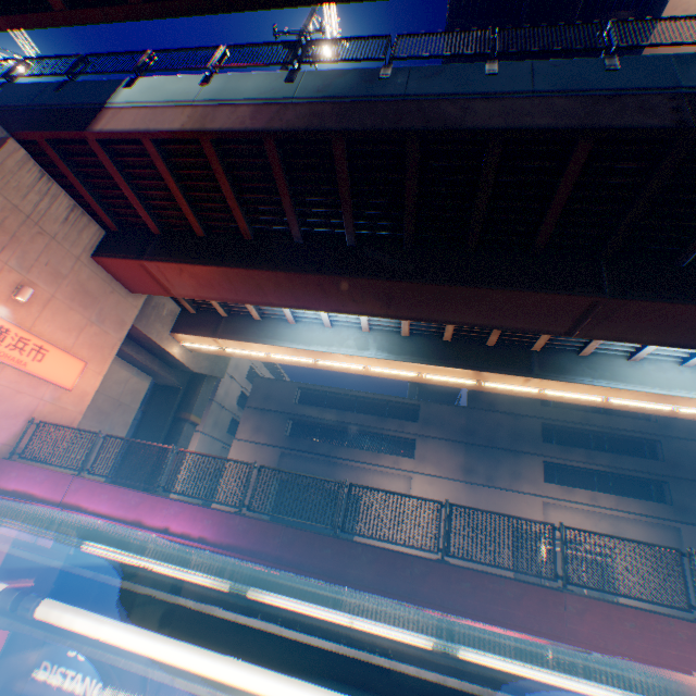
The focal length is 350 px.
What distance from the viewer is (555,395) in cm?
1480

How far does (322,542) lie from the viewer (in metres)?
7.94

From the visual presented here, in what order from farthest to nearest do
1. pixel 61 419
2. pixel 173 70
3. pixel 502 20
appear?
pixel 502 20
pixel 61 419
pixel 173 70

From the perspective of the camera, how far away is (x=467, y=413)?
96.1ft

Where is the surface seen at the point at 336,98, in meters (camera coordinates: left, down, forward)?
(0.28, -6.14, 8.56)

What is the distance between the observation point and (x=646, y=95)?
7168 millimetres

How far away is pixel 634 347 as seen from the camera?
13.3m

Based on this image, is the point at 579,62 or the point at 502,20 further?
the point at 502,20

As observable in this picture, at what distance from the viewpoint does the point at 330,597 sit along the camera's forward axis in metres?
4.11

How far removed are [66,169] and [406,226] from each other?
412 inches

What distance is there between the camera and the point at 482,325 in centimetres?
1120

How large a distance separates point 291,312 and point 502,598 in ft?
41.0

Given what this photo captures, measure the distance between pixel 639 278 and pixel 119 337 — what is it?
57.0 feet

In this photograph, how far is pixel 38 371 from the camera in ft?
35.7

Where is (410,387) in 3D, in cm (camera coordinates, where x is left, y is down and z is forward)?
(-1026, 651, 5709)

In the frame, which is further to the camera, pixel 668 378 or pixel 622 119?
pixel 668 378

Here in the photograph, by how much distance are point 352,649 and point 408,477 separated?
92.6 ft

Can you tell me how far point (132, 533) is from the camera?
5.34 m

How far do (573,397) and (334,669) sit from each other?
1618 centimetres

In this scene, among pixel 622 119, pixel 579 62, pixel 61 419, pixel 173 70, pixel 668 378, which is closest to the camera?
pixel 622 119

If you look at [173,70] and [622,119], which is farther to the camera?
[173,70]

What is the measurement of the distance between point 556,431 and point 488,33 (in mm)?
28073

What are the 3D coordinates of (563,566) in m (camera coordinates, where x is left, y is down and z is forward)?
(-4.65, 4.69, 7.49)
